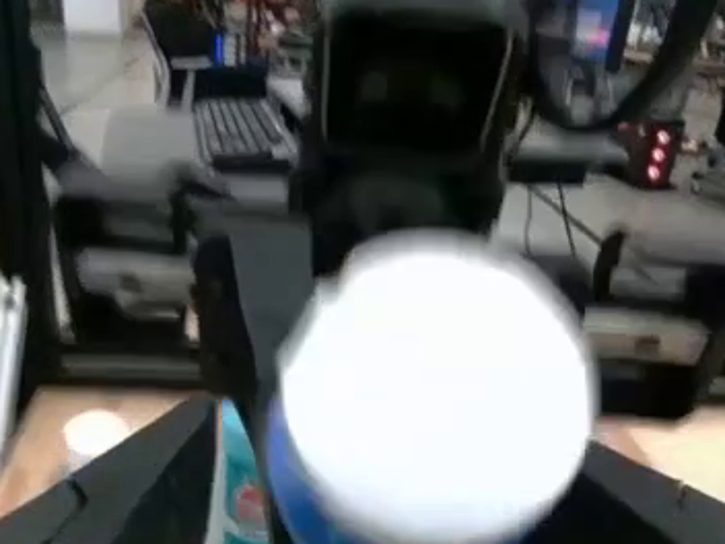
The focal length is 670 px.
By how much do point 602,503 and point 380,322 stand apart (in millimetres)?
36

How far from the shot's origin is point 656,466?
588 millimetres

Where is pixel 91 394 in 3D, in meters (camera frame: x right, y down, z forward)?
(-0.243, 0.110, 0.574)

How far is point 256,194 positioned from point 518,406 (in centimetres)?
90.8

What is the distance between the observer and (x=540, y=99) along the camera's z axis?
0.570ft

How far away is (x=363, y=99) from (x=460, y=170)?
33 millimetres

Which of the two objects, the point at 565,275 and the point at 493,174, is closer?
the point at 565,275

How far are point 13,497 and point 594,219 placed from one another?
3.980 meters

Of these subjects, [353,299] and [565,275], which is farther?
[565,275]

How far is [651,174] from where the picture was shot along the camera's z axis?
190.55 inches

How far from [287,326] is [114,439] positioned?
170mm

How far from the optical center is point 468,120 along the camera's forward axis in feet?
0.581

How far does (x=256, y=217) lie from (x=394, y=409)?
0.116 m

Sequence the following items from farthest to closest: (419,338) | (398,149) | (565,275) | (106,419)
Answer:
(106,419) → (398,149) → (565,275) → (419,338)

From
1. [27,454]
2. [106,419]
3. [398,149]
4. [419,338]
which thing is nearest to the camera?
[419,338]

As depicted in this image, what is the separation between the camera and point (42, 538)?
5.8 centimetres

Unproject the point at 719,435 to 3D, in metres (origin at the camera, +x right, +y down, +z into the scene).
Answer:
(0.327, 0.152, 0.645)

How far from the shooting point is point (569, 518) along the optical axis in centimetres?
8.2

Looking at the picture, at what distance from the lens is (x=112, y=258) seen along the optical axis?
18.6 cm

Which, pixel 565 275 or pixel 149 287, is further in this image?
pixel 149 287

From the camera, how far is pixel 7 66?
1.525ft

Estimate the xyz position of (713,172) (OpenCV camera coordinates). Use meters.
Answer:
(2.388, -0.674, 4.902)

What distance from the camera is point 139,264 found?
0.612 feet
